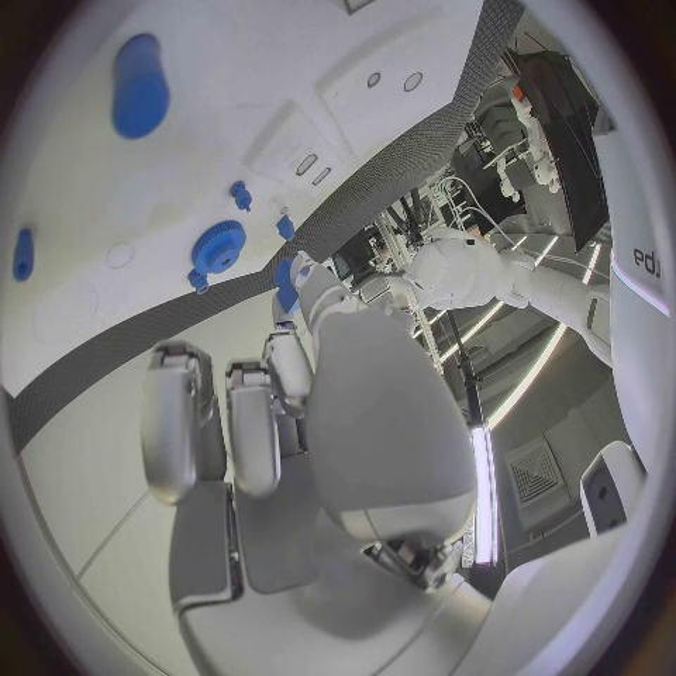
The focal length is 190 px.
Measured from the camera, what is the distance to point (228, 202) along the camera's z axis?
13.9cm

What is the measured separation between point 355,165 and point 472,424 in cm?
69.0

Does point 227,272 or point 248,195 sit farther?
point 227,272

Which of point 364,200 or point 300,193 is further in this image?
point 364,200

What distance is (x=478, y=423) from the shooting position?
509 mm

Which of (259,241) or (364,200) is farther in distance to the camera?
(364,200)

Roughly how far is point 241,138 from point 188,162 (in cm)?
3.8

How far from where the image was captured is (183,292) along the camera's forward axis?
198mm

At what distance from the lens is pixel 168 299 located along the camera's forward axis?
0.593 feet

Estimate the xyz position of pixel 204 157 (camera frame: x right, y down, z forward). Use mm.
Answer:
(-82, -94, 85)

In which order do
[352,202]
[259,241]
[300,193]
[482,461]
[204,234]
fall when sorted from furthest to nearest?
[482,461]
[352,202]
[259,241]
[300,193]
[204,234]

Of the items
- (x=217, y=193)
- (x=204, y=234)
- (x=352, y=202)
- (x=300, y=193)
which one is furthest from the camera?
(x=352, y=202)

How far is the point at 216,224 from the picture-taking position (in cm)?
15.1

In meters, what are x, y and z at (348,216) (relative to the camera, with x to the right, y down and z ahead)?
(0.042, -0.234, 0.418)

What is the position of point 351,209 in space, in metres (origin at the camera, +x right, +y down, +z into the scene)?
(0.045, -0.231, 0.385)

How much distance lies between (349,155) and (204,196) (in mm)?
162

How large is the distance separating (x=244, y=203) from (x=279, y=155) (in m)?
0.043

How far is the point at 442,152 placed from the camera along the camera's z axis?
13.27 inches

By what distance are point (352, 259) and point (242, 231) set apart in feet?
6.261

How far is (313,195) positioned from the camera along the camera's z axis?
214mm

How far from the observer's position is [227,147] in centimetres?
9.1

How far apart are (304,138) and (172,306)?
9.18 inches

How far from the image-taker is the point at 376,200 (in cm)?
42.9
